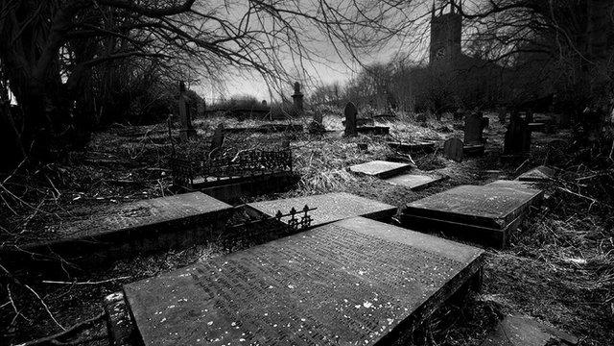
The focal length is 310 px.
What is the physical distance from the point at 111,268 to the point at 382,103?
24.9 meters

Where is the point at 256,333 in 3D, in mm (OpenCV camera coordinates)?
(-233, 740, 1425)

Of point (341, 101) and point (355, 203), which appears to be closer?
point (355, 203)

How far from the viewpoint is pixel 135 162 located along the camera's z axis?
6625 mm

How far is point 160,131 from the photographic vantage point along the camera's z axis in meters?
11.8

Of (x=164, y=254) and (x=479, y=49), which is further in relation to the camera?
(x=479, y=49)

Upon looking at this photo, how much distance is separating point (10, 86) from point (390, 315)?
6.52 meters

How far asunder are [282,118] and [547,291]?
46.7 ft

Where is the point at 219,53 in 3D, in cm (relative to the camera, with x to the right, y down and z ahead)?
(-131, -179, 460)

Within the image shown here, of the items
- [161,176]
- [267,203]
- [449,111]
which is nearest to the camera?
[267,203]

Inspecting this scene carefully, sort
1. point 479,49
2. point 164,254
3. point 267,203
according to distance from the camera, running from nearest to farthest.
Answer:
point 164,254 → point 267,203 → point 479,49

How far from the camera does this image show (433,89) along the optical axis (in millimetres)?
29703

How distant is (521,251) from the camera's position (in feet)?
10.5

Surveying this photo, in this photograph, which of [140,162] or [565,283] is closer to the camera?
[565,283]

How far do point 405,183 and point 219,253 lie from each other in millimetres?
4231

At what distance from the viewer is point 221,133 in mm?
7348

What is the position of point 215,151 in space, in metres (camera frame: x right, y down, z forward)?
(-2.17, -0.51, 7.27)

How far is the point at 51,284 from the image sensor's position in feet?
8.64

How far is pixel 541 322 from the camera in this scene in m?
2.09

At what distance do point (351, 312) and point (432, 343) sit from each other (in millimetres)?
558

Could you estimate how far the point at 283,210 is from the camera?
358 cm

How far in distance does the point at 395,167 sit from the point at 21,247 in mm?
6301

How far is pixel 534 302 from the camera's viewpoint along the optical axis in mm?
2340
